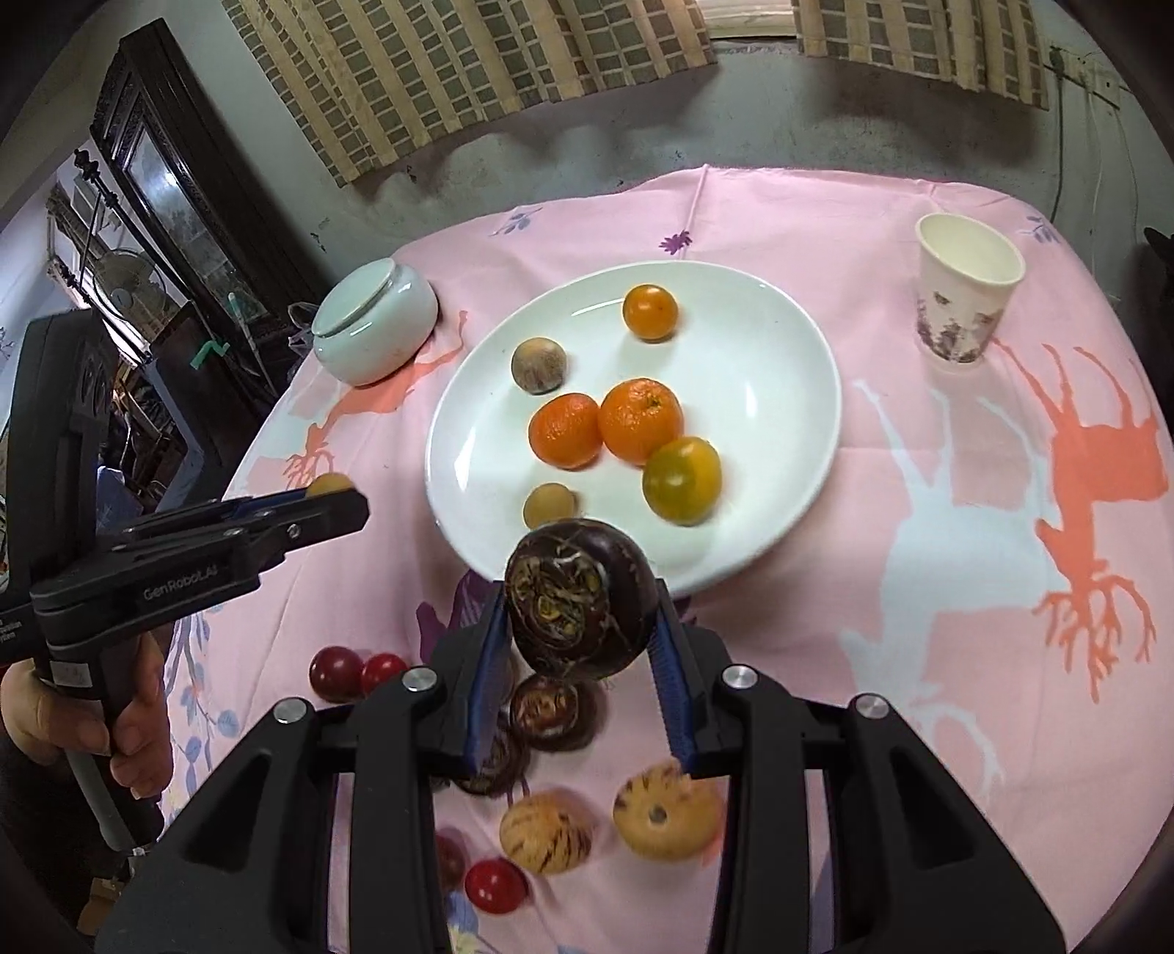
How wide is the dark purple fruit at (580, 588) from the gripper's point of view?
3.7 cm
How much distance lies between the red tomato at (376, 664) and the white plate at (752, 372), point to point?
28.8 cm
Which has the lower depth value, the red tomato at (376, 664) or the dark purple fruit at (580, 588)?
the dark purple fruit
Please tell me the depth of the white plate at (752, 372) as seen from the camera.
26.2 cm
